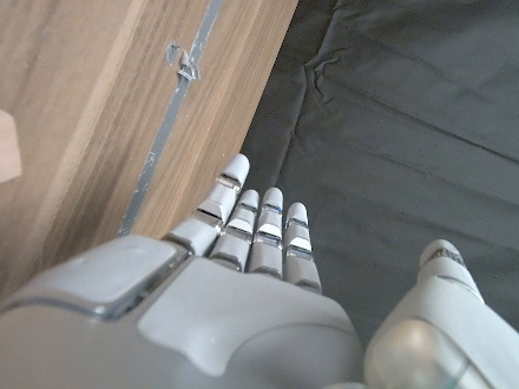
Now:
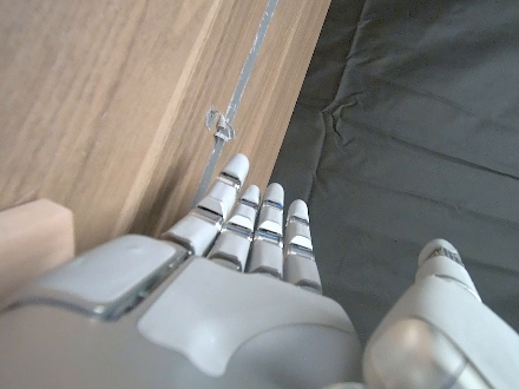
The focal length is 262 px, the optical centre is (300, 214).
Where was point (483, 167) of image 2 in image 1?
[456, 137]
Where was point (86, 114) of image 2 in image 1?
[25, 24]
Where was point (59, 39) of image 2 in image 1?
out of view
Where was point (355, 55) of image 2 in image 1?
[342, 7]
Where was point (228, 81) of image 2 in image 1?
[191, 16]
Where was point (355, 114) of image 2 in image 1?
[337, 72]
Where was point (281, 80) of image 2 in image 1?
[258, 26]
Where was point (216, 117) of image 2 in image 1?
[178, 53]
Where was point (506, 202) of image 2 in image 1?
[474, 171]
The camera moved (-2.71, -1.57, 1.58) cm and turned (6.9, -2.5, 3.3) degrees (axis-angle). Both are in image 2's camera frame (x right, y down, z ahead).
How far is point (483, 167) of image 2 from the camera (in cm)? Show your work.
Same point in image 1: (456, 137)
Lens distortion: small, but non-square pixels can throw off triangulation
Depth ~ 53.0 cm
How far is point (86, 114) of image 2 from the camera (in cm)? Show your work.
Same point in image 1: (25, 24)
Lens distortion: small, but non-square pixels can throw off triangulation
Depth ~ 10.9 cm
